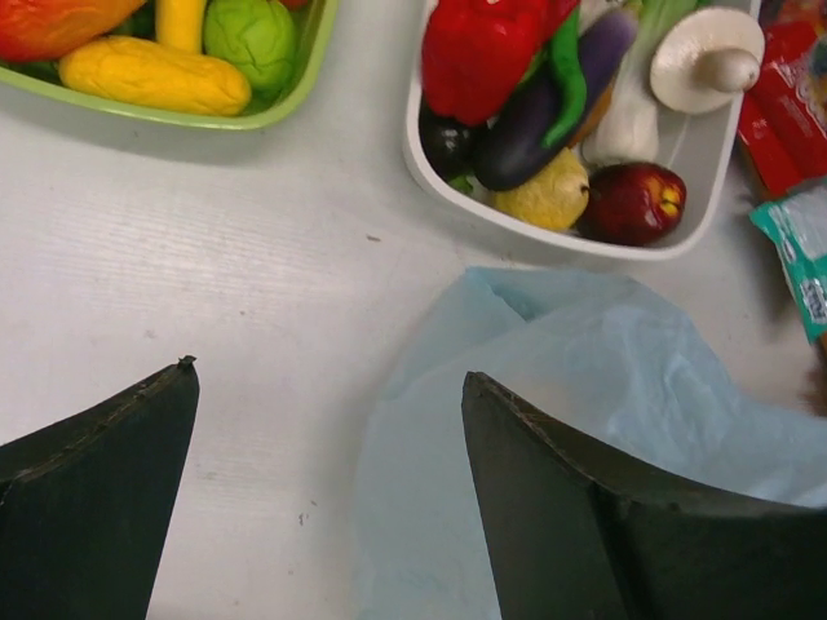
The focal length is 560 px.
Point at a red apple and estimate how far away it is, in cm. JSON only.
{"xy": [632, 213], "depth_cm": 43.6}
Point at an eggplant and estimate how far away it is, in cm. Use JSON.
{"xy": [511, 155], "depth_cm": 39.5}
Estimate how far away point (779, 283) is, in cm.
56.7
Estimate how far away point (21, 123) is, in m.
0.41
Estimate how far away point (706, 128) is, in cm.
46.9
